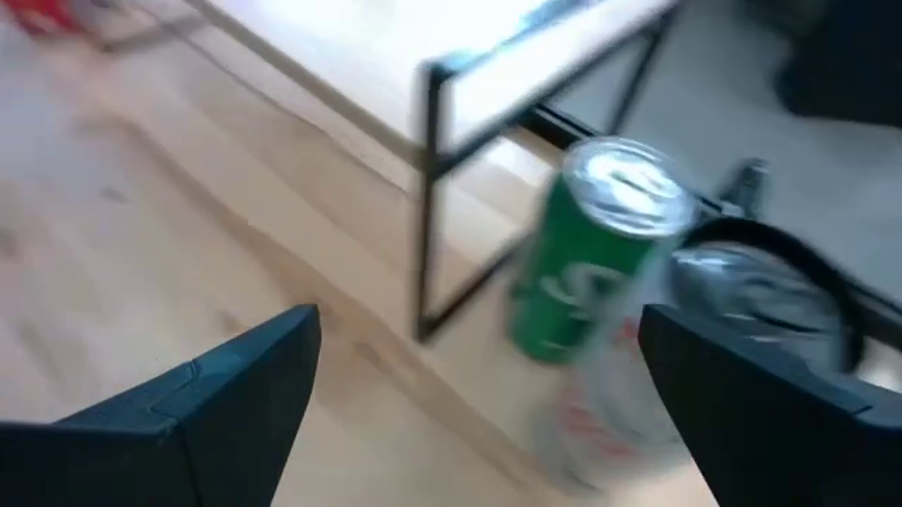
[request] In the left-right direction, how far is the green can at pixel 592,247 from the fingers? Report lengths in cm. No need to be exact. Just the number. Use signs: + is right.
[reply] +5
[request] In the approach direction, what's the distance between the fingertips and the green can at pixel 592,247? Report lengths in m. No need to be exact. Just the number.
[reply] 0.07
